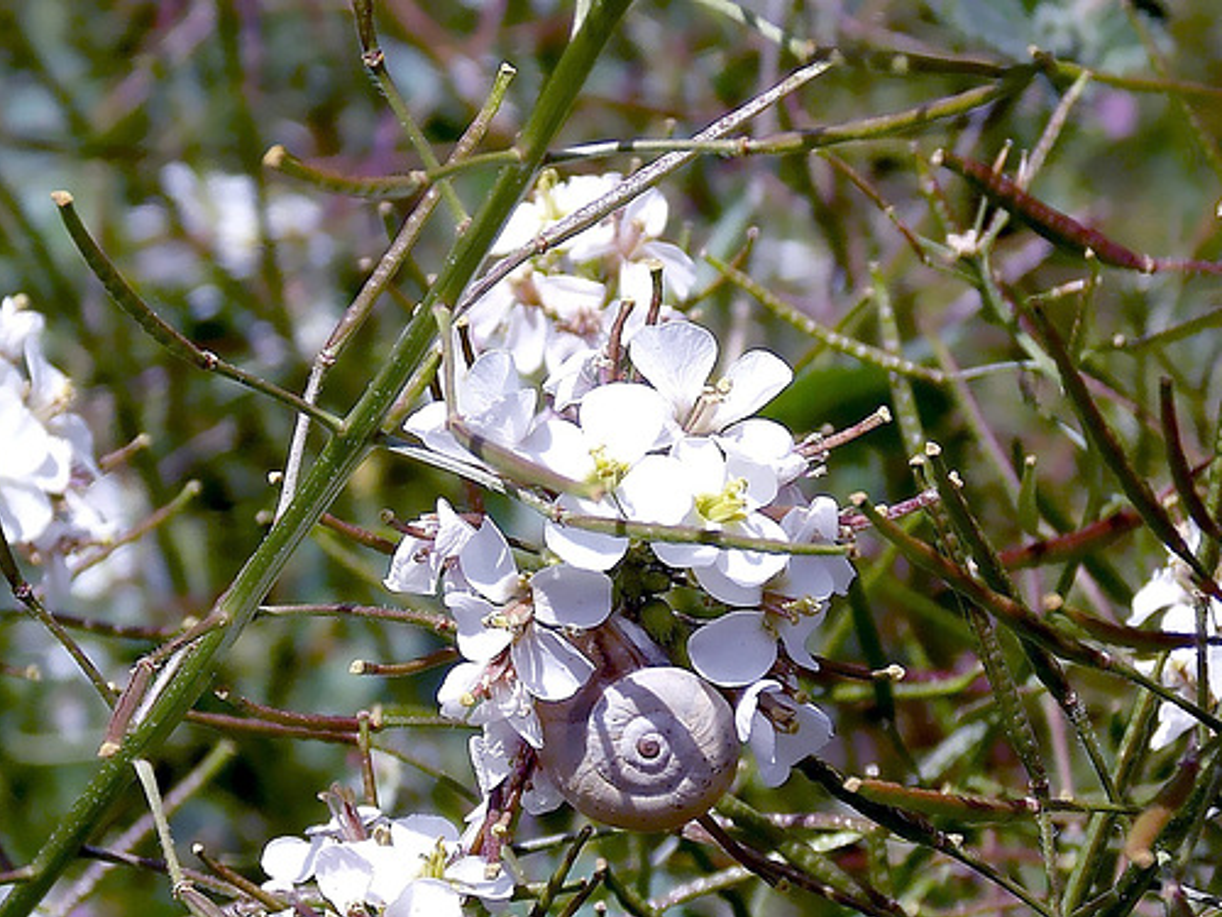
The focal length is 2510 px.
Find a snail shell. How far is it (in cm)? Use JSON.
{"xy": [639, 739], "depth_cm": 19.2}
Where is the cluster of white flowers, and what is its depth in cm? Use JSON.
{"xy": [621, 482], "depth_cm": 19.7}
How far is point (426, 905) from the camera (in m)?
0.202
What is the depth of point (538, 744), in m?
0.199
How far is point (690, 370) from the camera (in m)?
0.203
